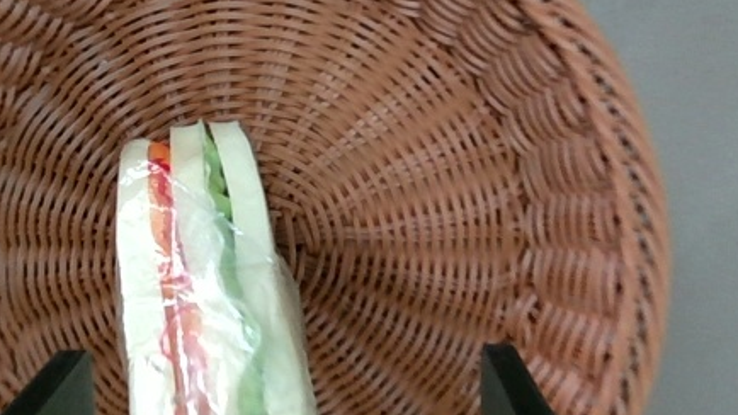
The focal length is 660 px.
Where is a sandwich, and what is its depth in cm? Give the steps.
Location: (221, 402)
Endpoints: (123, 328), (300, 314)
Span in the image = sqrt((300 - 123)^2 + (328 - 314)^2) = 178 px
Physical span: about 5.3 cm
Distance = focal length * physical span / span in the image = 660 * 5.3 / 178 = 19.7 cm
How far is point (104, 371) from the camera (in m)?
0.27
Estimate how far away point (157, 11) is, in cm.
25.3
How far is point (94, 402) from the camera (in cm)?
14.9
